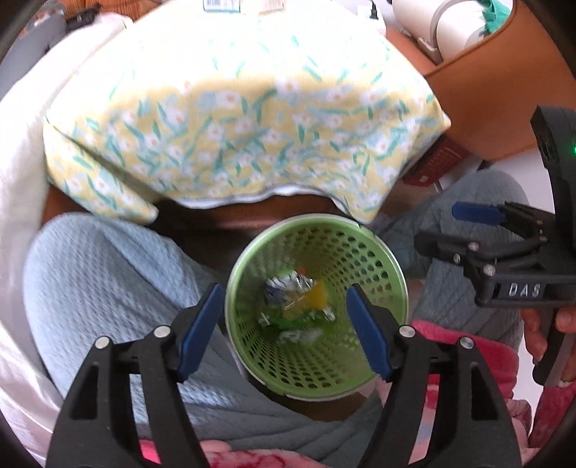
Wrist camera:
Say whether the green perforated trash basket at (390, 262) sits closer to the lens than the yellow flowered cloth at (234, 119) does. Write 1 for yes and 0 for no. 0
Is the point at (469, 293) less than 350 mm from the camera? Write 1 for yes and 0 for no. 1
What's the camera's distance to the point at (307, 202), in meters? 0.422
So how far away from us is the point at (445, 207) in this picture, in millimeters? 222
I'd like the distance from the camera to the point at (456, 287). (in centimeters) 18.1
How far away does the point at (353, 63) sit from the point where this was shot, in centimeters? 13.6
